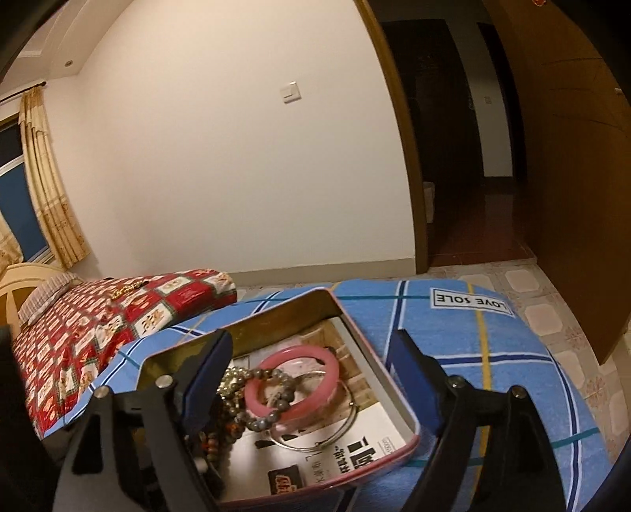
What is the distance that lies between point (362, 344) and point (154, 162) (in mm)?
1773

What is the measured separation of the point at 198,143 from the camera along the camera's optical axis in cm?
117.8

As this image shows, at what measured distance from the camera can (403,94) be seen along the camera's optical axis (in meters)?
0.803

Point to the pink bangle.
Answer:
(292, 382)

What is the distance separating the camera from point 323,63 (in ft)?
2.655

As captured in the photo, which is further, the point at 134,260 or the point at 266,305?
the point at 134,260

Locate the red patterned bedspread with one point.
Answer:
[91,327]

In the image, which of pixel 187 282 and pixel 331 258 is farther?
pixel 331 258

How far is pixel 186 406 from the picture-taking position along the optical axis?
6.2 cm

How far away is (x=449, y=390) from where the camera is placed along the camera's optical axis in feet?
0.210

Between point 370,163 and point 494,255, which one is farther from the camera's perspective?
point 494,255

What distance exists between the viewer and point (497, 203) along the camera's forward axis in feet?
5.917

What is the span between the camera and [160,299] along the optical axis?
0.443 meters

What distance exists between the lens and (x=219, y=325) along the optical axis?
0.915 feet

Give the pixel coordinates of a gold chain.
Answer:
[126,290]

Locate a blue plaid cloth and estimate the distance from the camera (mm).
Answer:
(473,342), 158 mm

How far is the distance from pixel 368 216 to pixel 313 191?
30.5cm

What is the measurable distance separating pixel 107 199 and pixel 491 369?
2.617 meters

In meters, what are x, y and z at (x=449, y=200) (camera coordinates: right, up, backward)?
(1.456, 0.703, -2.110)

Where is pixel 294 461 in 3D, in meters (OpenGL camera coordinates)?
(-0.010, -0.134, -0.129)

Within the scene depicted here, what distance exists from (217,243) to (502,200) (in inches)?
105.35
